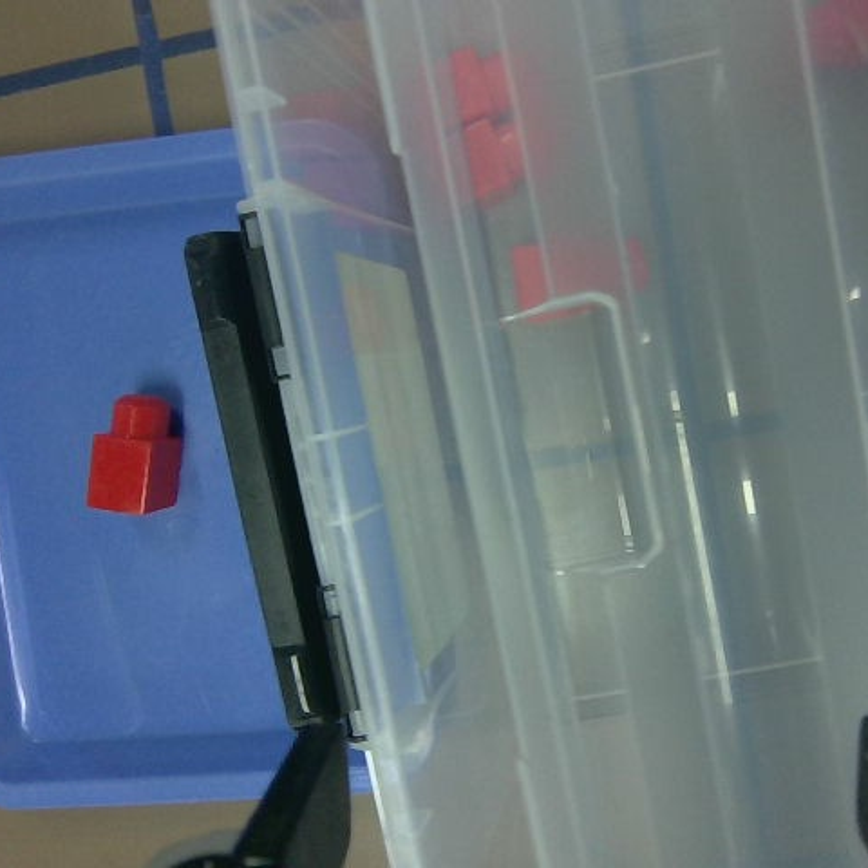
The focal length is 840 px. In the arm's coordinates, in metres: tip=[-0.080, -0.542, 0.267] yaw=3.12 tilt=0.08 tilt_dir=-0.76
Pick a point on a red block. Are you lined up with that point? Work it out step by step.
Red block: pixel (136, 460)
Spot straight below the gripper: (592, 518)
Offset right in the image ≈ -0.223 m
Offset up in the image ≈ 0.034 m
Image right, in the arm's axes = (cos(yaw), sin(yaw)) = (cos(3.12), sin(3.12)) = (-1.000, 0.022)
Image up, in the arm's axes = (-sin(yaw), cos(yaw)) = (-0.022, -1.000)
Move = offset right · image right + offset up · image up = -0.223 · (-1.000, 0.022) + 0.034 · (-0.022, -1.000) = (0.222, -0.039) m
New position = tip + move = (-0.080, -0.542) + (0.222, -0.039) = (0.142, -0.581) m
Distance to move = √(0.222² + (-0.039)²) = 0.225 m
Lined up (within 0.02 m)? 0.225 ≥ 0.02, so no
